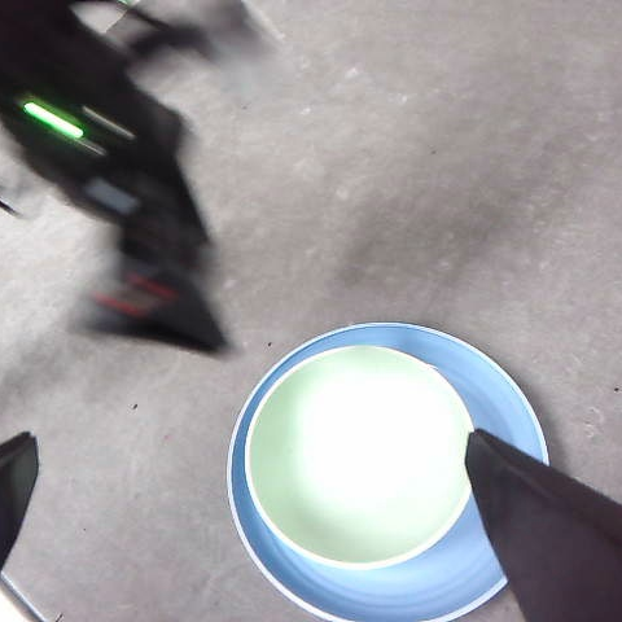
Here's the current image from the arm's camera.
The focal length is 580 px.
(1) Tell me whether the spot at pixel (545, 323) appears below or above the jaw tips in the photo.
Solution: Above
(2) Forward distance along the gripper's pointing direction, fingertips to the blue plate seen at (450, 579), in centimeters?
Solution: 15.4 cm
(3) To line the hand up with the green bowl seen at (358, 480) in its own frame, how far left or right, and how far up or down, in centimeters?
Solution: Right: 6.7 cm, down: 16.2 cm
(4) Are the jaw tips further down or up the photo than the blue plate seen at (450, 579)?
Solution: Up
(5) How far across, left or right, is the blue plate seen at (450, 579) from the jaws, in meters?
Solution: Right: 0.114 m
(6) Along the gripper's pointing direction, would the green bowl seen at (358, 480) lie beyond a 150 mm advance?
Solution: Yes
